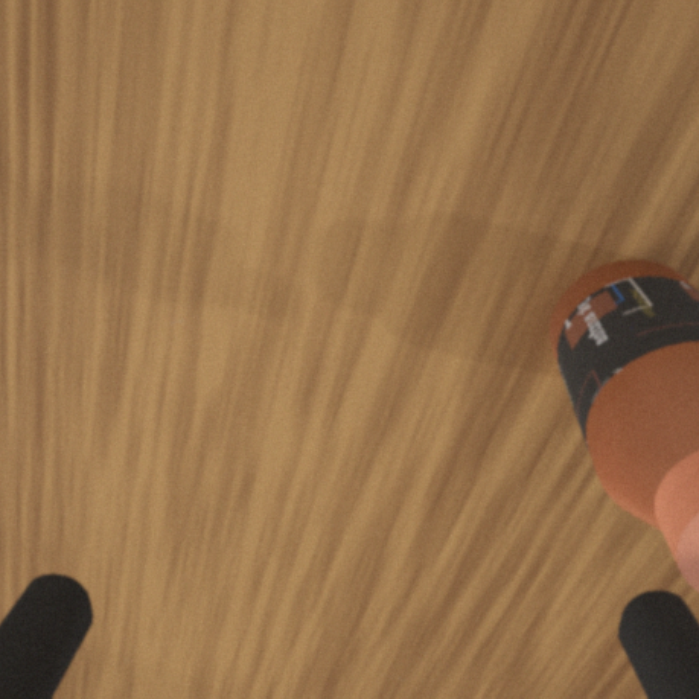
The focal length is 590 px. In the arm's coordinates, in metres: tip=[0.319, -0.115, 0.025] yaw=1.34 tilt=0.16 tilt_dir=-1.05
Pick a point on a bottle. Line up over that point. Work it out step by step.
Bottle: at (698, 434)
Where the gripper would land: (395, 348)
Gap right in the image ~ 0.064 m
Gap up in the image ~ 0.027 m (measured in the arm's xy plane; from this camera angle, the point appears below the landing spot)
Image right, in the arm's axes = (cos(yaw), sin(yaw)) = (cos(1.34), sin(1.34)) = (0.229, 0.973)
Image up, in the arm's axes = (-sin(yaw), cos(yaw)) = (-0.973, 0.229)
Move = gap right * image right + gap up * image up = 0.064 * (0.229, 0.973) + 0.027 * (-0.973, 0.229) = (-0.012, 0.068) m
Target = tip + move = (0.319, -0.115) + (-0.012, 0.068) = (0.307, -0.047) m
Distance to move = sqrt((-0.012)**2 + 0.068**2) = 0.069 m
Lined up already (within 0.02 m)? 0.069 >= 0.02, so no
